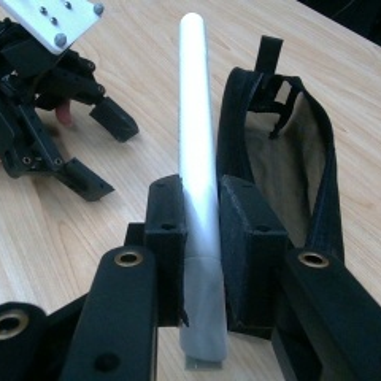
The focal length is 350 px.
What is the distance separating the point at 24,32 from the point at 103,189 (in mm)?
112

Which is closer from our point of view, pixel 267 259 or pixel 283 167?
pixel 267 259

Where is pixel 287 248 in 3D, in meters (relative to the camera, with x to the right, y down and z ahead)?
(0.021, 0.013, 0.078)

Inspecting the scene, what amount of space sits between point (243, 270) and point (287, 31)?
0.488 metres

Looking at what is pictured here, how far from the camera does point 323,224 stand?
19.0cm

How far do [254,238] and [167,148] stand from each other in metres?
0.244

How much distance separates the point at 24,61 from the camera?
0.201 metres

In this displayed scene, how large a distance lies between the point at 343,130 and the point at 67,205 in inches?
10.93

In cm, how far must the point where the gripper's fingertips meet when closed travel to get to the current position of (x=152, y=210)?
2.8

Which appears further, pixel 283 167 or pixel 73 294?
pixel 283 167

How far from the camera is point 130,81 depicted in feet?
1.212

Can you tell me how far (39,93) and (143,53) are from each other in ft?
0.613

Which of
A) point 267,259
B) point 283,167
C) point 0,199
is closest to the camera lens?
point 267,259

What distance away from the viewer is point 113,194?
10.72 inches

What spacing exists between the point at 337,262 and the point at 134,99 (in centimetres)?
31.2

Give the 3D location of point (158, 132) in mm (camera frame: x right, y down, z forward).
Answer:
(-31, -54, 324)

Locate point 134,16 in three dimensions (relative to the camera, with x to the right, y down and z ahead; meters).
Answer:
(-0.077, -0.238, 0.466)

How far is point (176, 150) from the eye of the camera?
0.313 m

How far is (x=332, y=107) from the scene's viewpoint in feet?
1.258

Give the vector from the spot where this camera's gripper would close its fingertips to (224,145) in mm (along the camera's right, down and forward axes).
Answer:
(21, -36, 116)

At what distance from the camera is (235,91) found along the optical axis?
0.263 meters

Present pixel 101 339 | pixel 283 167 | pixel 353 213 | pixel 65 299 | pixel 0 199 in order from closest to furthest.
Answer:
pixel 101 339, pixel 65 299, pixel 0 199, pixel 353 213, pixel 283 167

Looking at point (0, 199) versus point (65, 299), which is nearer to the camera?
point (65, 299)

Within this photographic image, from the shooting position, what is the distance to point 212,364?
93mm

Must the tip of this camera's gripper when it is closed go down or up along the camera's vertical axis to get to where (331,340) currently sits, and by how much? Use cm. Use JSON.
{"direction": "down", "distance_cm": 1.7}

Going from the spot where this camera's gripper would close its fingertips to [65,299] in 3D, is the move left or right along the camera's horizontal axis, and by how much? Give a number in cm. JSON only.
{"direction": "left", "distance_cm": 8.1}

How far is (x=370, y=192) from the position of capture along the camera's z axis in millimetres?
308
